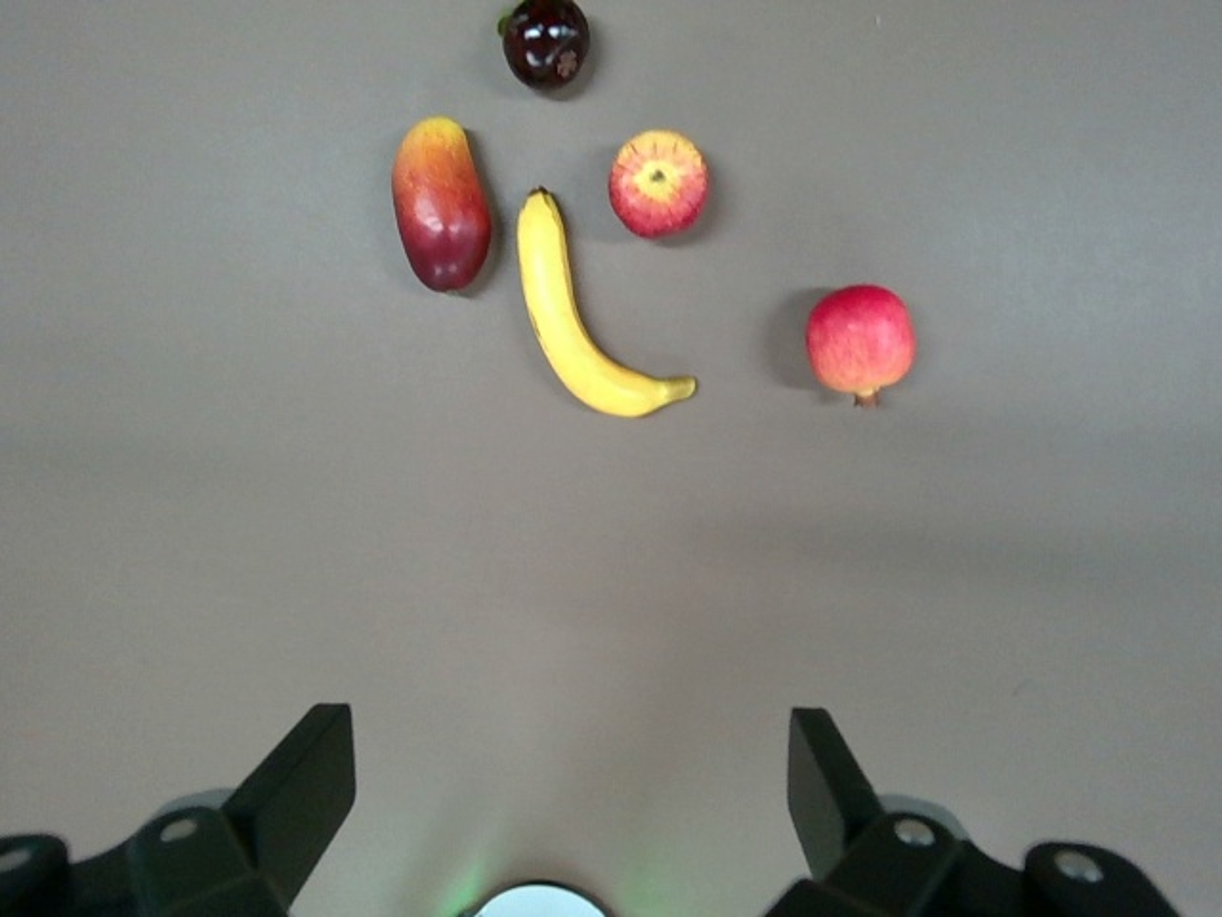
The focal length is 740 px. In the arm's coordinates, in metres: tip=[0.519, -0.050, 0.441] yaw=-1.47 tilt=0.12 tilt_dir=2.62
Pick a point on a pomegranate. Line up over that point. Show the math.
Pomegranate: at (860, 329)
Where the gripper would land: (643, 440)
Error right in the picture ≈ 0.151 m
Error up in the picture ≈ 0.086 m
Picture right, in the arm's axes = (cos(yaw), sin(yaw)) = (cos(-1.47), sin(-1.47)) = (0.101, -0.995)
Picture up, in the arm's axes = (-sin(yaw), cos(yaw)) = (0.995, 0.101)
Move = error right × picture right + error up × picture up = 0.151 × (0.101, -0.995) + 0.086 × (0.995, 0.101) = (0.101, -0.142) m
Goal = tip + move = (0.519, -0.050) + (0.101, -0.142) = (0.620, -0.192) m
Distance to move = √(0.101² + (-0.142)²) = 0.174 m
Already lined up (within 0.02 m)? 0.174 ≥ 0.02, so no
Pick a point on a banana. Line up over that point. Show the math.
Banana: at (608, 386)
Where the gripper would land: (643, 440)
Error right in the picture ≈ -0.025 m
Error up in the picture ≈ 0.047 m
Picture right, in the arm's axes = (cos(yaw), sin(yaw)) = (cos(-1.47), sin(-1.47)) = (0.101, -0.995)
Picture up, in the arm's axes = (-sin(yaw), cos(yaw)) = (0.995, 0.101)
Move = error right × picture right + error up × picture up = -0.025 × (0.101, -0.995) + 0.047 × (0.995, 0.101) = (0.044, 0.030) m
Goal = tip + move = (0.519, -0.050) + (0.044, 0.030) = (0.563, -0.020) m
Distance to move = √(0.044² + 0.030²) = 0.053 m
Already lined up (within 0.02 m)? 0.053 ≥ 0.02, so no
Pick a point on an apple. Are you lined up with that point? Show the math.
Apple: at (659, 172)
Where the gripper would land: (643, 440)
Error right in the picture ≈ 0.016 m
Error up in the picture ≈ 0.193 m
Picture right, in the arm's axes = (cos(yaw), sin(yaw)) = (cos(-1.47), sin(-1.47)) = (0.101, -0.995)
Picture up, in the arm's axes = (-sin(yaw), cos(yaw)) = (0.995, 0.101)
Move = error right × picture right + error up × picture up = 0.016 × (0.101, -0.995) + 0.193 × (0.995, 0.101) = (0.194, 0.004) m
Goal = tip + move = (0.519, -0.050) + (0.194, 0.004) = (0.713, -0.046) m
Distance to move = √(0.194² + 0.004²) = 0.194 m
Lined up (within 0.02 m)? 0.194 ≥ 0.02, so no
